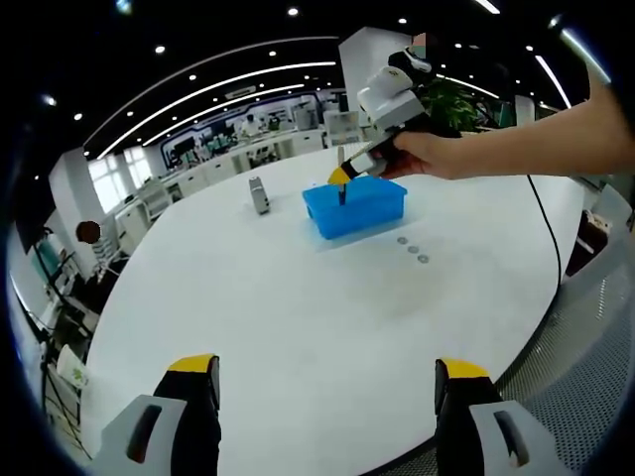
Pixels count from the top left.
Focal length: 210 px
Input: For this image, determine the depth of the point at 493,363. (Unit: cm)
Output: 13.9
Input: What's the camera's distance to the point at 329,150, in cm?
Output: 99.4
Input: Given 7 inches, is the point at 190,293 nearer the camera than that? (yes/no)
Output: no
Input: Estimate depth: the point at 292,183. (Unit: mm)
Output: 613
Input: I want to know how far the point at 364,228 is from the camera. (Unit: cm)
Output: 35.1
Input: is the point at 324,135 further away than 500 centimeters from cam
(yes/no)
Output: no
